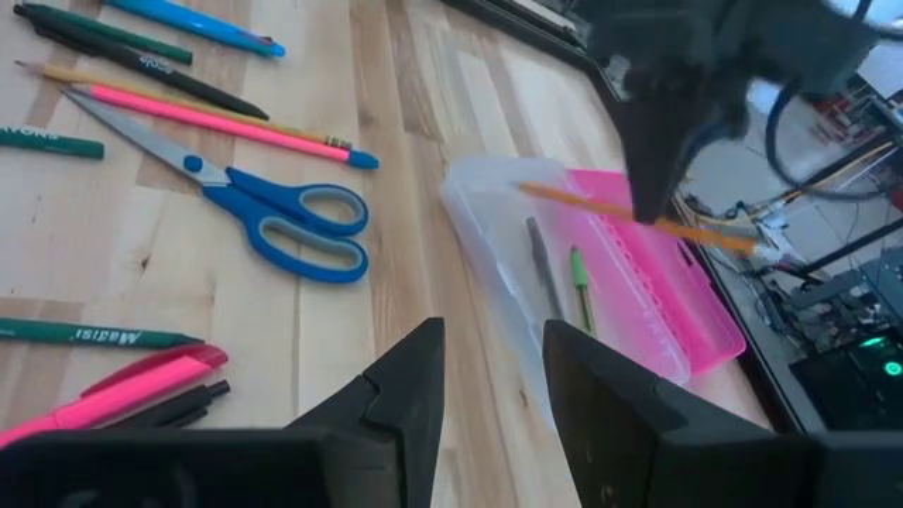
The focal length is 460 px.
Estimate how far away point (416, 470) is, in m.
0.07
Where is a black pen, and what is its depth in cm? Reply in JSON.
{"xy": [61, 30], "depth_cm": 27.1}
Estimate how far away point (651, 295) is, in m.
0.45
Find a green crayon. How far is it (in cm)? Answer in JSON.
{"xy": [64, 333], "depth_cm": 19.1}
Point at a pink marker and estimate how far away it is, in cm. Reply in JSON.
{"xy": [171, 369], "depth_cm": 20.0}
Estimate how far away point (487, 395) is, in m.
0.29
